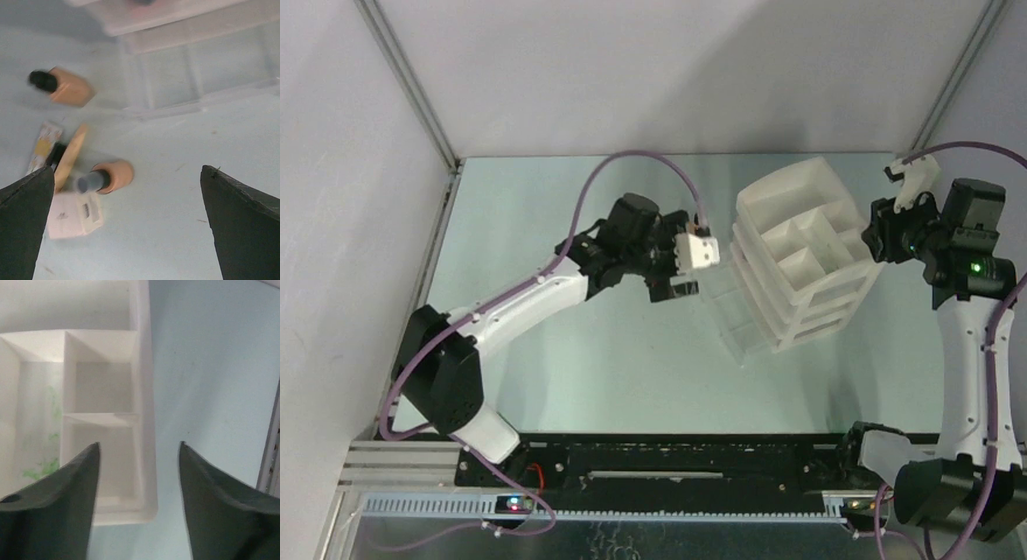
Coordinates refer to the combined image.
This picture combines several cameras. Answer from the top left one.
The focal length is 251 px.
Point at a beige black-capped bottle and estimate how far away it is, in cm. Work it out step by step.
Position in the image: (69, 88)
Endpoints: (54, 102), (67, 71)
Size in the image = √((67 − 54)² + (102 − 71)²) = 34 px
Physical size ≈ 4.2 cm
Depth = focal length × physical size / size in the image = 251 × 4.2 / 34 = 31.0 cm
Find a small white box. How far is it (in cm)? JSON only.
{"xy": [71, 214], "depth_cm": 31.0}
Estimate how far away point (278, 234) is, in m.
0.072
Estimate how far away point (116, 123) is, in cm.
33.8
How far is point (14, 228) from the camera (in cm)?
9.8
